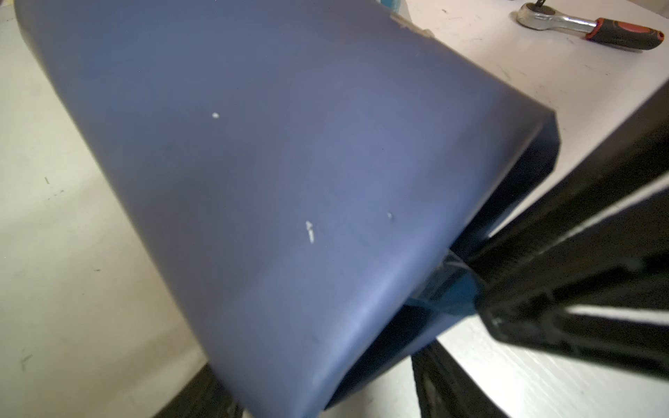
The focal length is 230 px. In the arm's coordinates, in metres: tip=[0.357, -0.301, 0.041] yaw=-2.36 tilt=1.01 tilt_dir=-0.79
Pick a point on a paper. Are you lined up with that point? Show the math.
Paper: pixel (253, 181)
Going straight down, the gripper lands at: (332, 343)
Error right in the picture ≈ -0.022 m
Error up in the picture ≈ 0.035 m
Picture right, in the arm's axes = (cos(yaw), sin(yaw)) = (cos(-2.36), sin(-2.36)) = (-0.710, -0.704)
Picture up, in the arm's axes = (-sin(yaw), cos(yaw)) = (0.704, -0.710)
Move = error right × picture right + error up × picture up = -0.022 × (-0.710, -0.704) + 0.035 × (0.704, -0.710) = (0.040, -0.009) m
Goal = tip + move = (0.357, -0.301) + (0.040, -0.009) = (0.397, -0.310) m
Distance to move = √(0.040² + (-0.009)²) = 0.041 m
Lined up (within 0.02 m)? 0.041 ≥ 0.02, so no
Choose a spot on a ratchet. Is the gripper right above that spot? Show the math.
Ratchet: pixel (586, 29)
Going straight down, the gripper lands at: (332, 343)
Error right in the picture ≈ 0.284 m
Error up in the picture ≈ 0.287 m
Picture right, in the arm's axes = (cos(yaw), sin(yaw)) = (cos(-2.36), sin(-2.36)) = (-0.710, -0.704)
Picture up, in the arm's axes = (-sin(yaw), cos(yaw)) = (0.704, -0.710)
Move = error right × picture right + error up × picture up = 0.284 × (-0.710, -0.704) + 0.287 × (0.704, -0.710) = (0.000, -0.404) m
Goal = tip + move = (0.357, -0.301) + (0.000, -0.404) = (0.357, -0.705) m
Distance to move = √(0.000² + (-0.404)²) = 0.404 m
Lined up (within 0.02 m)? 0.404 ≥ 0.02, so no
